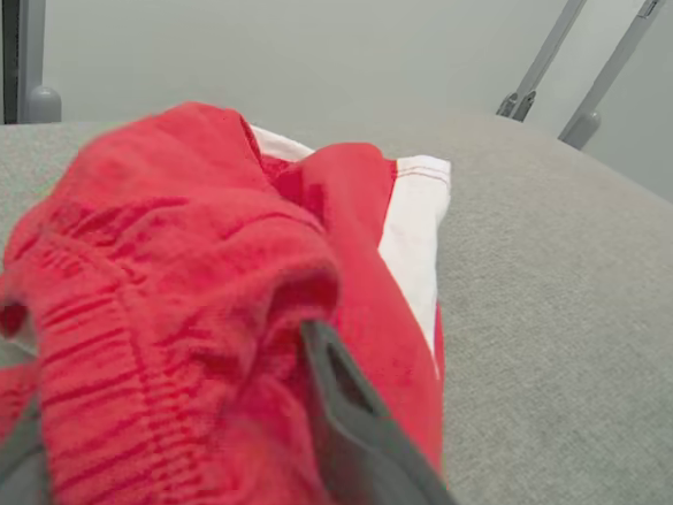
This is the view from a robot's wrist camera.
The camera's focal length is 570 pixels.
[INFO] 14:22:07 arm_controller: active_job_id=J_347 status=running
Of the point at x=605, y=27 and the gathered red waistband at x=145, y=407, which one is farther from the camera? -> point at x=605, y=27
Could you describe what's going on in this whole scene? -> A crumpled red garment with white trim and a gathered, elastic-looking band lies on a grey textured surface. Dark gripper fingers reach in from the bottom edge on either side of part of the fabric. Behind it are pale grey panels and some grey metal-looking bars.
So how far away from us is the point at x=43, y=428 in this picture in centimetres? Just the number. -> 7.3
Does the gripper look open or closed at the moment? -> Partly open, with fabric between its fingers
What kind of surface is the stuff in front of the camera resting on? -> A grey, fabric-like surface
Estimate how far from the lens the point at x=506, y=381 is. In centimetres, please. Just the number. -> 25.2
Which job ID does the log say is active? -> The active job ID is J_347.
